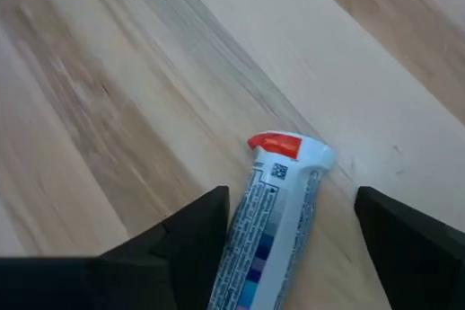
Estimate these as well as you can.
Q: What do the fingertips have to move, sideways, up/down and forward/back, to reach the small toothpaste tube at <271, 224>, in mm?
A: left 9 millimeters, then down 0 millimeters, then back 16 millimeters
Q: Tell me the end-effector-frame translation to the red label at <281, 144>. In mm, please.
A: left 5 millimeters, then up 23 millimeters, then back 3 millimeters
